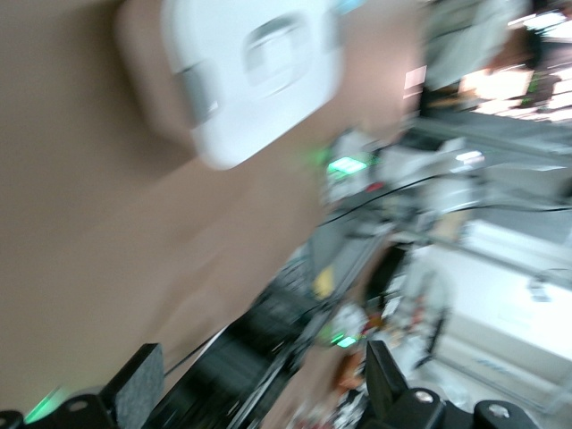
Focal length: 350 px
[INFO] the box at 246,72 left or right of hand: Left.
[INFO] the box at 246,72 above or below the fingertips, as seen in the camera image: Above.
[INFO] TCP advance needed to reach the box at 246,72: 32.7 cm.
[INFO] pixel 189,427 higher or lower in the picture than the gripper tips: Lower.
